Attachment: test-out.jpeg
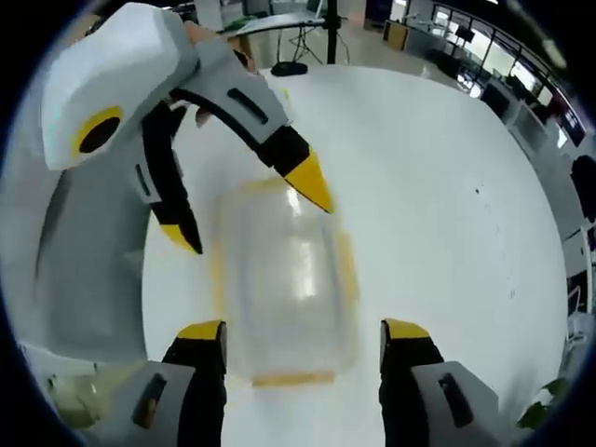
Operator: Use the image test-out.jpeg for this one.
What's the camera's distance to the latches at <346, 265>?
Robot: 8.7 in
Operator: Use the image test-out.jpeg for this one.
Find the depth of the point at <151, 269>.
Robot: 8.7 in
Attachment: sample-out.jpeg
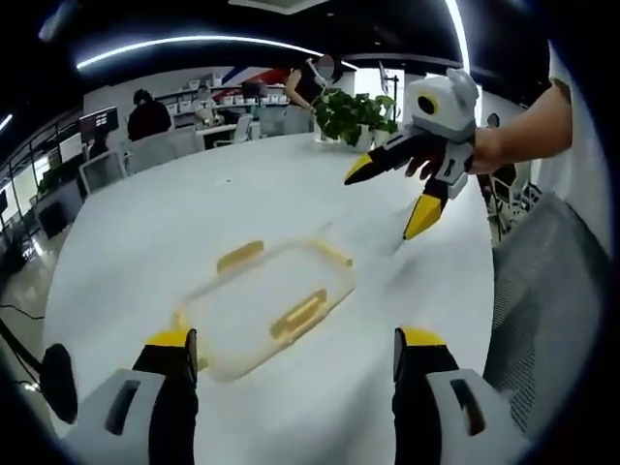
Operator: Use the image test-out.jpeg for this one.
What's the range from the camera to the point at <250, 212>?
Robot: 9.8 in
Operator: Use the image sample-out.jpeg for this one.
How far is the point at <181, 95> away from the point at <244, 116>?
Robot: 93.5 in
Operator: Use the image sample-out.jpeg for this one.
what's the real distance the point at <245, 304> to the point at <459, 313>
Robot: 9.2 in
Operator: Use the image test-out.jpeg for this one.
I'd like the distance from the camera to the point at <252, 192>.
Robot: 10.3 in
